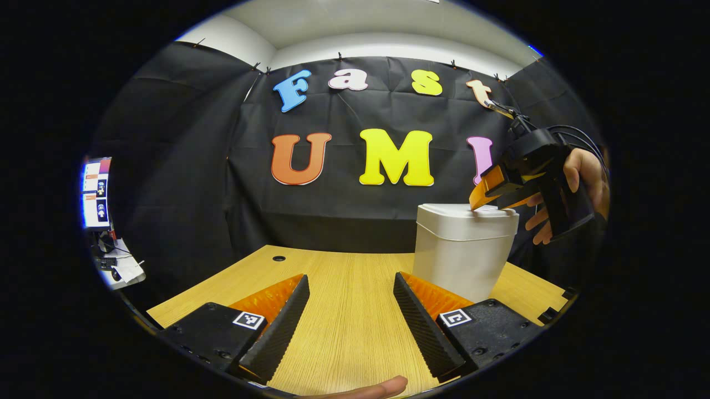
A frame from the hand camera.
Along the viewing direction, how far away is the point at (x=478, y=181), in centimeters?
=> 66.8 centimeters
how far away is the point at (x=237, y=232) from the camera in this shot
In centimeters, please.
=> 72.9 centimeters
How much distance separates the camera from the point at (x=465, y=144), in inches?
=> 26.7 inches
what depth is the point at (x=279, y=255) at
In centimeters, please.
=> 62.0 centimeters
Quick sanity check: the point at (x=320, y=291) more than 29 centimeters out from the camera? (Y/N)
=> Y
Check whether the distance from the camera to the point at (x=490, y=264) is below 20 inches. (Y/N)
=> Y
